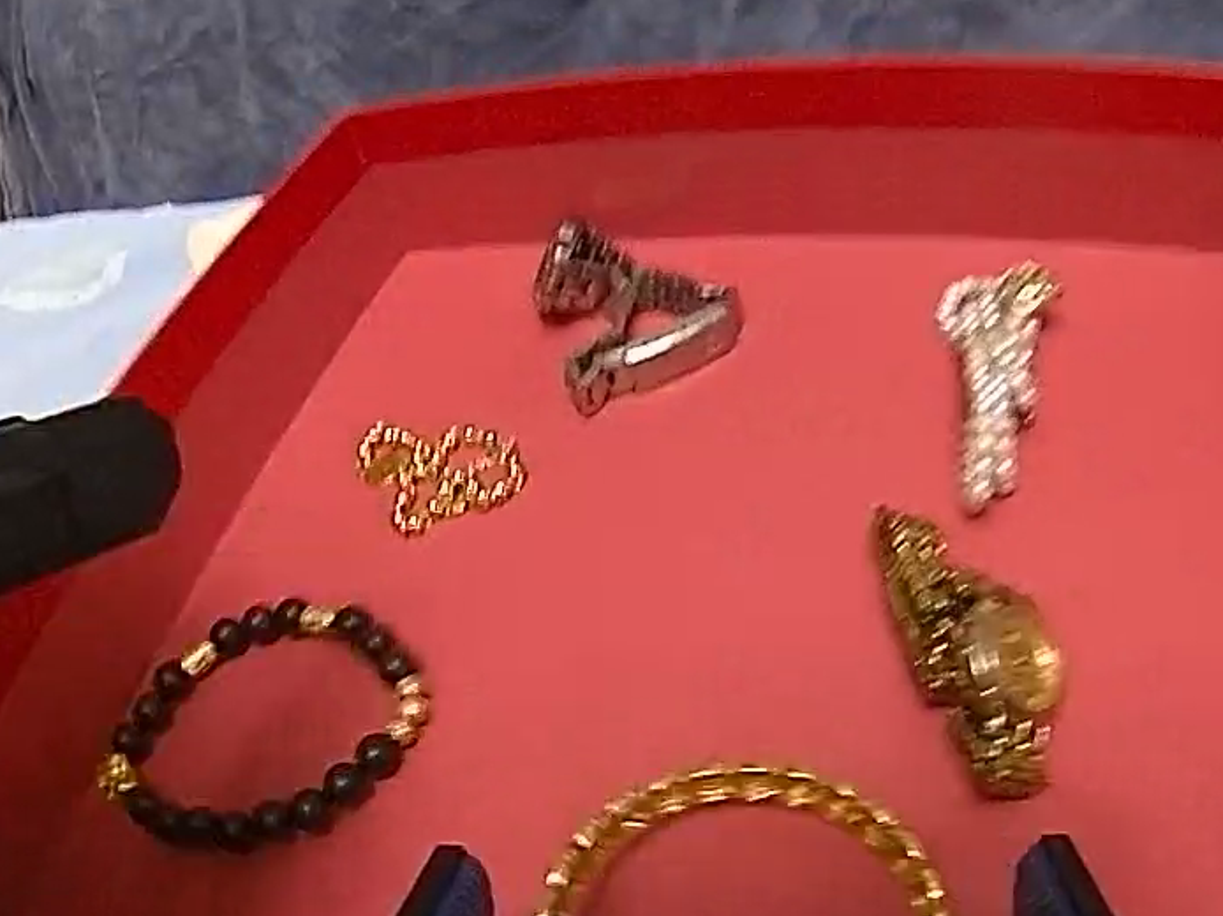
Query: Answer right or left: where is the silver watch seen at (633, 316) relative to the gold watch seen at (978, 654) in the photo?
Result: Left
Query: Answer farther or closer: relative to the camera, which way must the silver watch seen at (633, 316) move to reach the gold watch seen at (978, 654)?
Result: Closer
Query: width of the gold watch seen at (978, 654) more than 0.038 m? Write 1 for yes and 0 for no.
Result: 0
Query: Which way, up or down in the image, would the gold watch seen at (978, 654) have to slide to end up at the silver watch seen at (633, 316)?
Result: Up
